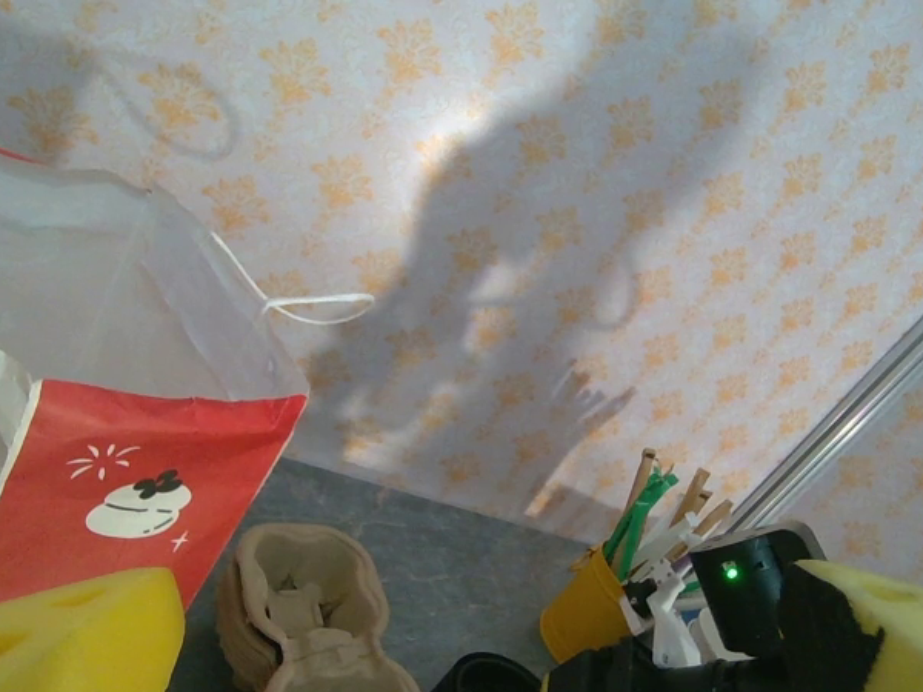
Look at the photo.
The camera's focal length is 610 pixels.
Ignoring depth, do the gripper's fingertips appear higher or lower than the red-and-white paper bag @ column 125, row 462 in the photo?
lower
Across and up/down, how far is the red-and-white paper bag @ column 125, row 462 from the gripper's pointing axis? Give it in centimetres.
left 13.3 cm, down 5.8 cm
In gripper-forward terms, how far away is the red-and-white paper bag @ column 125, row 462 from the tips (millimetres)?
~118 mm
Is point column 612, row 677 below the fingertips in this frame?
yes
